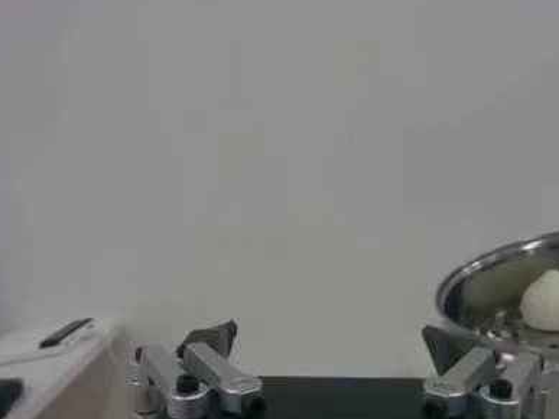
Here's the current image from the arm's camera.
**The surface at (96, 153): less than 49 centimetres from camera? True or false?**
false

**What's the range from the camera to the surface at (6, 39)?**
I'd estimate 0.74 metres.

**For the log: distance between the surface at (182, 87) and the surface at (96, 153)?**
About 0.17 metres.

